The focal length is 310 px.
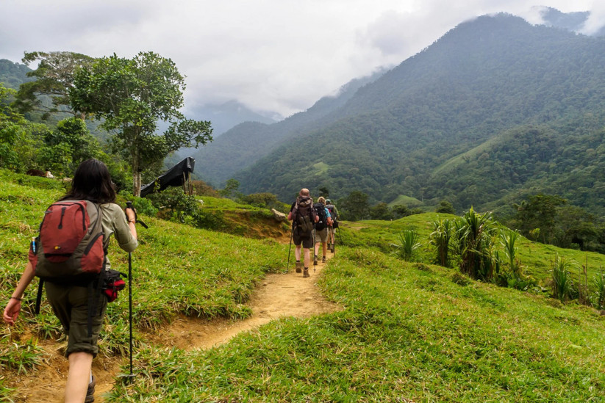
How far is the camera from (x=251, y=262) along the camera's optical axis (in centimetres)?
788

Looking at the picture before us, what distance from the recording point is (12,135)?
12719 mm

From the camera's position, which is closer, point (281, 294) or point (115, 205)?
point (115, 205)

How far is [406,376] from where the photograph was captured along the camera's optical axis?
13.0 feet

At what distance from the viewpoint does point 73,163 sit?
20.3 m

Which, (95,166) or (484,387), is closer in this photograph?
(95,166)

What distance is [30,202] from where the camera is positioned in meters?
7.61

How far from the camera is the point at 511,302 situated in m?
8.37

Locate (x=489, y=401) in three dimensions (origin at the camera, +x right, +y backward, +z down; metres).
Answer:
(2.24, -3.67, 2.40)

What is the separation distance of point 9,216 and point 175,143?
23.8 feet

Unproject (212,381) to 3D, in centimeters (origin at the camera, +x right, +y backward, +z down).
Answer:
(-94, -321, 189)

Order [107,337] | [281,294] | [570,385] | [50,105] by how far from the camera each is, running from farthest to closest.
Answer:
[50,105] → [281,294] → [570,385] → [107,337]

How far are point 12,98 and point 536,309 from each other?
7106 centimetres

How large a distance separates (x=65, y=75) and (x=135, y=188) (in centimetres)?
2557

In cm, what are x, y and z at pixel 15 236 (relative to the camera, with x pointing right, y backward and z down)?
(-499, -531, 60)

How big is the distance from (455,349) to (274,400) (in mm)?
3032

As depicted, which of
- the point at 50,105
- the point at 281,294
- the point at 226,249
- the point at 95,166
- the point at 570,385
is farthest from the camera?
the point at 50,105

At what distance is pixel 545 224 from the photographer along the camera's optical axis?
3972 cm

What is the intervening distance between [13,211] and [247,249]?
214 inches

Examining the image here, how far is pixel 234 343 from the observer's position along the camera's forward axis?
4023 mm

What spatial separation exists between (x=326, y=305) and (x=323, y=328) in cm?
109

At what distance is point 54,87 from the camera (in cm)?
2864

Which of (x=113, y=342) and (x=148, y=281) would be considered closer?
(x=113, y=342)
